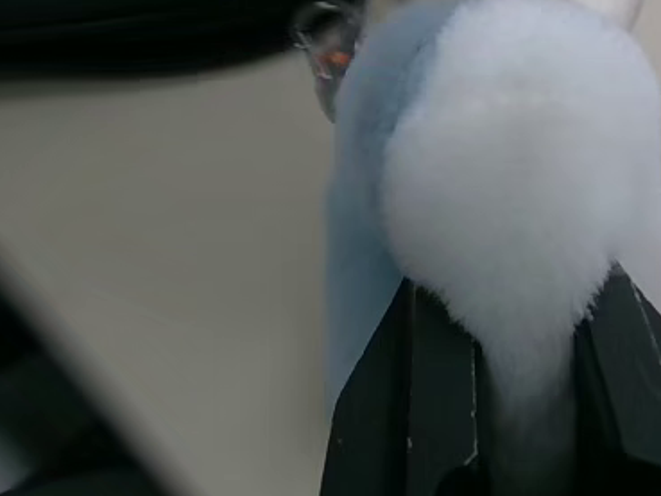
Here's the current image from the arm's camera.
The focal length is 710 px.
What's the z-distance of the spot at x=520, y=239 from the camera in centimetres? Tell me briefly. Maybe 6.6cm.
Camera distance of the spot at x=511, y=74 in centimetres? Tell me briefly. Estimated at 7.0cm.
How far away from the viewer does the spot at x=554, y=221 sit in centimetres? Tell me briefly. Looks like 6.7cm.
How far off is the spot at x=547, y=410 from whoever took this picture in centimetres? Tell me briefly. Close to 6.7cm.
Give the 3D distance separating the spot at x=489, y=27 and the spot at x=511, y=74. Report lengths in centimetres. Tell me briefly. 0.7cm
